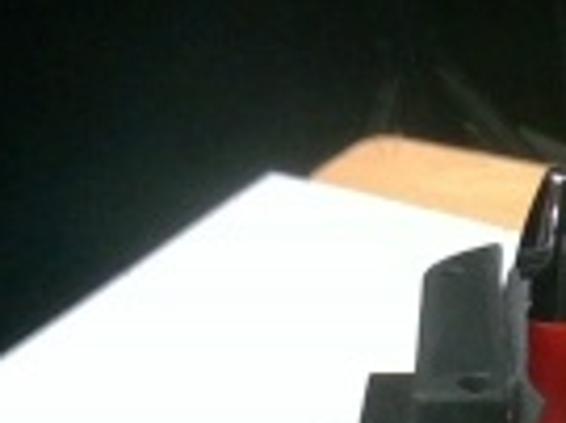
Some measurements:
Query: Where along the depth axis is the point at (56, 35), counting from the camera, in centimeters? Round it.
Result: 70 cm
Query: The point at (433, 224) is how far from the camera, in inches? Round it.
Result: 21 in
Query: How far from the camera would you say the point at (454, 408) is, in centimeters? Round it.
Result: 7 cm
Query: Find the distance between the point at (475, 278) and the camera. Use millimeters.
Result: 95 mm
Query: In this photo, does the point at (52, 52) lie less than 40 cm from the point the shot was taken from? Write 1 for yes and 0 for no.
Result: 0
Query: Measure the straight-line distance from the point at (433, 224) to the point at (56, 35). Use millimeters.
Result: 322 mm
